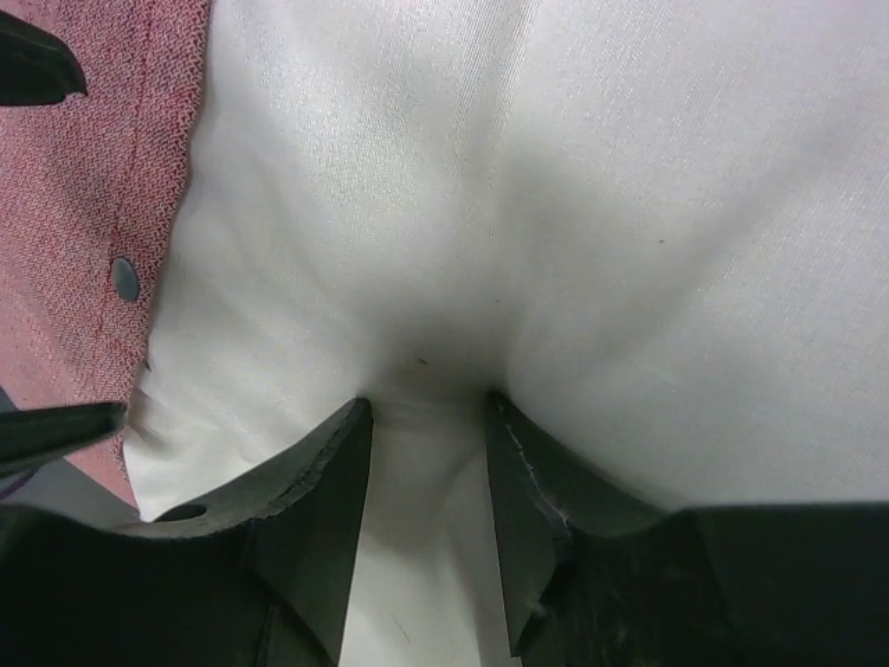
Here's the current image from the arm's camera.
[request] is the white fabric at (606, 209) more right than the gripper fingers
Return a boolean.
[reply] True
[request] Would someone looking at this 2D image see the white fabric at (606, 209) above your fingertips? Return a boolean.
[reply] True
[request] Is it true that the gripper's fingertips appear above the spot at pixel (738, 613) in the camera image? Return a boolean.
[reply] True
